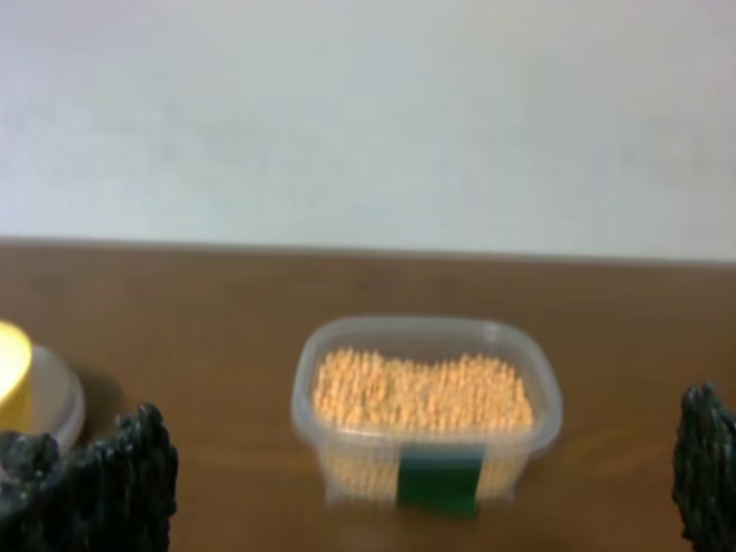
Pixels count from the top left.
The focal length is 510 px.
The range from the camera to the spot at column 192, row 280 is 0.562 meters.
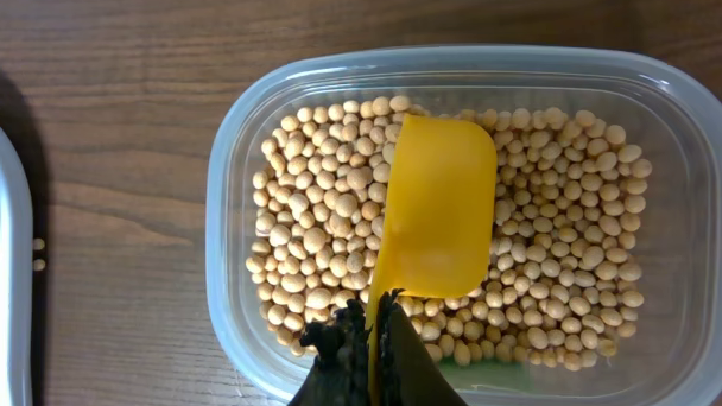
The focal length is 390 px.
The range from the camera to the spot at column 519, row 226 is 0.142 meters.
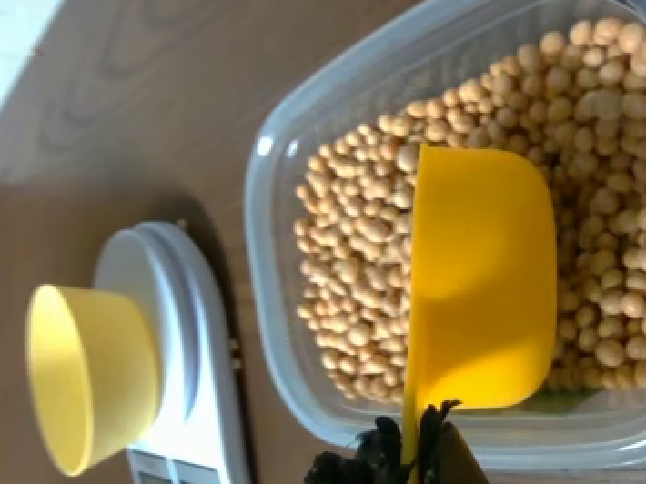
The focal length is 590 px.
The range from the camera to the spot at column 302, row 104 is 0.197 meters.
